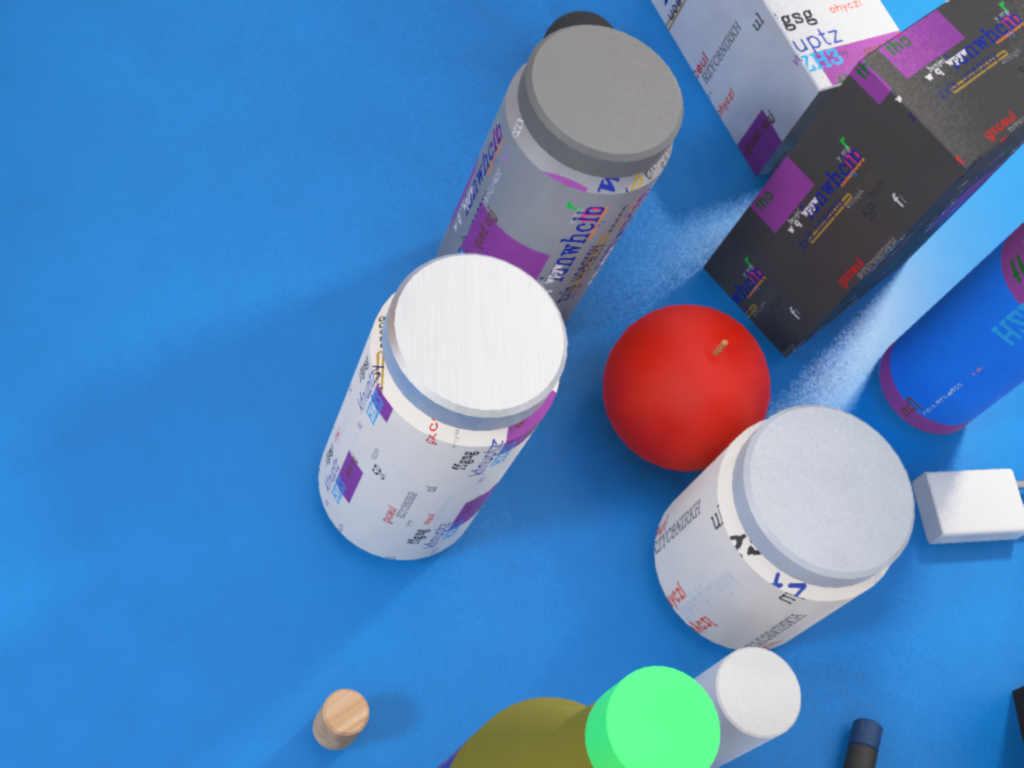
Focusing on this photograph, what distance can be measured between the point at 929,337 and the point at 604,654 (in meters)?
0.21

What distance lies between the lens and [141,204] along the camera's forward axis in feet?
2.13

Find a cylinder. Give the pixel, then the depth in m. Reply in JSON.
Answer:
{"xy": [750, 700], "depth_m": 0.551}

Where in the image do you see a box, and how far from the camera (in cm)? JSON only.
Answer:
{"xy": [879, 169], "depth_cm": 59.6}

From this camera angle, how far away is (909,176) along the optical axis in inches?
23.08

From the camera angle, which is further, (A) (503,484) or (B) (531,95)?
(A) (503,484)

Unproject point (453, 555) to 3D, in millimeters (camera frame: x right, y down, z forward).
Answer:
(-25, 73, 615)

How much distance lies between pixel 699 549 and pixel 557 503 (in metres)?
0.08

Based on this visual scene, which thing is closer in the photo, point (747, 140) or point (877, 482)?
point (877, 482)

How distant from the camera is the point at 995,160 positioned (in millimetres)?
628

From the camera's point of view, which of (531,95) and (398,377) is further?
(531,95)

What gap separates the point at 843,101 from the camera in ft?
1.94

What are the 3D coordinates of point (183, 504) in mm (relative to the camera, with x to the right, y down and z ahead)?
(-134, 49, 594)

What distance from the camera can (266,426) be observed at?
61.8cm

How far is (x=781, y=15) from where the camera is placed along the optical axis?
27.57 inches

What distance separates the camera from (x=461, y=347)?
1.612 feet

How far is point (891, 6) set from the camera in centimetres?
83.3

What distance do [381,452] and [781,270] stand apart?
24.0cm

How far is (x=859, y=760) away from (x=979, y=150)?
0.26 metres
